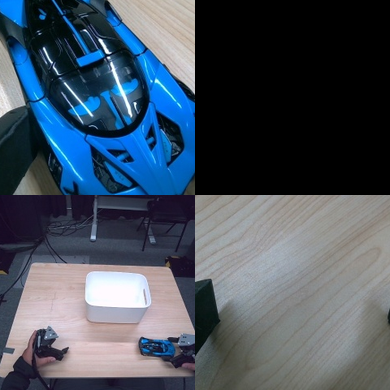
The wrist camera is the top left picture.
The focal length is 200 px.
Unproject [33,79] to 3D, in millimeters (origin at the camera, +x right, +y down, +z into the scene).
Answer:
(-26, -7, 80)

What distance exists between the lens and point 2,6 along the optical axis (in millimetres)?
88

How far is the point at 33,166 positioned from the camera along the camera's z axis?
0.308 ft

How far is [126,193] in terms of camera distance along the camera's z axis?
66mm

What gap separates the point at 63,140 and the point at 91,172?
15mm

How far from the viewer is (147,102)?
0.07 meters

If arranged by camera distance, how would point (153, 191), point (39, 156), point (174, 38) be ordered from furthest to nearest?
point (174, 38)
point (39, 156)
point (153, 191)

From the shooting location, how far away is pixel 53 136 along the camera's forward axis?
0.237 ft

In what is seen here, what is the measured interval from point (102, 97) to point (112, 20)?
0.04m

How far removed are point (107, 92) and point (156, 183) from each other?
0.04 meters

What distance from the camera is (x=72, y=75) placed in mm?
76

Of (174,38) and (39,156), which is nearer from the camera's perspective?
(39,156)

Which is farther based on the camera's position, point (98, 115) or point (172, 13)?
point (172, 13)

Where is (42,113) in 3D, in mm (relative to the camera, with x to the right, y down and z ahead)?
(-21, 6, 76)

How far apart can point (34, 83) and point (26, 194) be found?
0.05 metres

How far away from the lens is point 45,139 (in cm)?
7.3

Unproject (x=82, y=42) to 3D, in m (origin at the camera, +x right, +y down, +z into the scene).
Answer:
(-0.006, -0.022, 0.079)

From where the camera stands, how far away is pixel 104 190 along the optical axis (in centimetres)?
6.6

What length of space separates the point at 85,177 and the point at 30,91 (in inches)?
1.55

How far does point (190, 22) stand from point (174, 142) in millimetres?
104

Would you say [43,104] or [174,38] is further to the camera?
[174,38]

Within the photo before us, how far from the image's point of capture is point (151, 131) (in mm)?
72

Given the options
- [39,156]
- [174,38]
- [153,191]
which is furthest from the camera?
[174,38]
